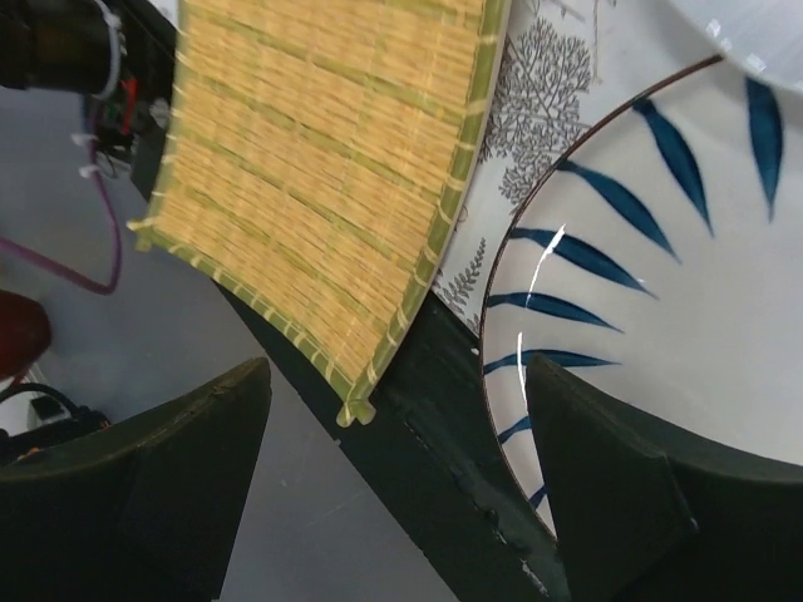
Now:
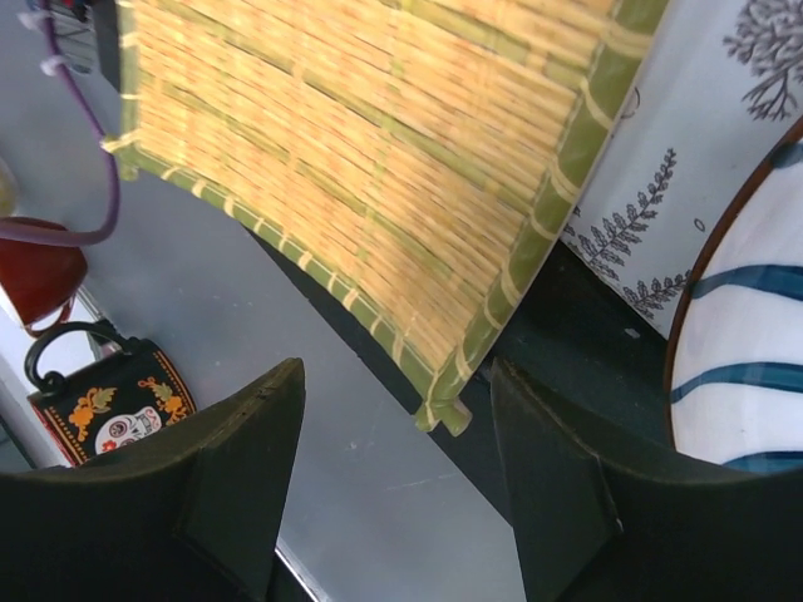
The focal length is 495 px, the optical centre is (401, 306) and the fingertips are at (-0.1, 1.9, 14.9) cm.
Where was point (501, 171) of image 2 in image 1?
[399, 248]
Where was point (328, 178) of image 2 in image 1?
[294, 254]
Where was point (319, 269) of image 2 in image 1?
[279, 319]
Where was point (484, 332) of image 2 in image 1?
[386, 348]
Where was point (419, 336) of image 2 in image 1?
[345, 359]
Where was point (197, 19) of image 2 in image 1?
[222, 152]
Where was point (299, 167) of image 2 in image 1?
[275, 247]
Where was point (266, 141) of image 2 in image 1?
[255, 229]
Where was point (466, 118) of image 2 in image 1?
[381, 218]
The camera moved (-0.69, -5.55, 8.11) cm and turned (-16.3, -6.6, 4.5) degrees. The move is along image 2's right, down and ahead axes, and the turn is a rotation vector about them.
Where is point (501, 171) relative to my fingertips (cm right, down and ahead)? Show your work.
Match in image 1: (399, 248)
Lens distortion: small
With the camera's turn undone = (399, 248) rotated by (16.3, 6.6, -4.5) degrees = (448, 93)
Disparity in y = 93 - 171 = -78 px
Pixels from centre = 93 - 306 = -213 px
Depth = (focal length * move down - pixels from centre * move ahead) / disparity = (495 * (-5.55) - (-213) * 8.11) / (-78) = (-2747.25 - (-1727.43)) / (-78) = -1019.82 / (-78) = 13.1 cm
Right of the camera = (x - centre x) * depth / focal length = (501 - 401) * 13.1 / 495 = 2.6 cm
Down from the camera = (y - centre y) * depth / focal length = (171 - 306) * 13.1 / 495 = -3.6 cm
From the fingertips = (right, down, depth) - fingertips = (2.6, -3.6, 13.1) - (-0.1, 1.9, 14.9) = (2.7, -5.5, -1.8) cm
Between the fingers? no
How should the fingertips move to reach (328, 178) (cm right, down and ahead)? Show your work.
Match in image 1: (294, 254)
Lens distortion: small
With the camera's turn undone = (294, 254) rotated by (16.3, 6.6, -4.5) degrees = (338, 113)
Disparity in y = 113 - 178 = -65 px
Pixels from centre = 113 - 306 = -193 px
Depth = (focal length * move down - pixels from centre * move ahead) / disparity = (495 * (-5.55) - (-193) * 8.11) / (-65) = (-2747.25 - (-1565.23)) / (-65) = -1182.02 / (-65) = 18.2 cm
Right of the camera = (x - centre x) * depth / focal length = (328 - 401) * 18.2 / 495 = -2.7 cm
Down from the camera = (y - centre y) * depth / focal length = (178 - 306) * 18.2 / 495 = -4.7 cm
From the fingertips = (right, down, depth) - fingertips = (-2.7, -4.7, 18.2) - (-0.1, 1.9, 14.9) = (-2.6, -6.6, 3.3) cm
Between the fingers? no
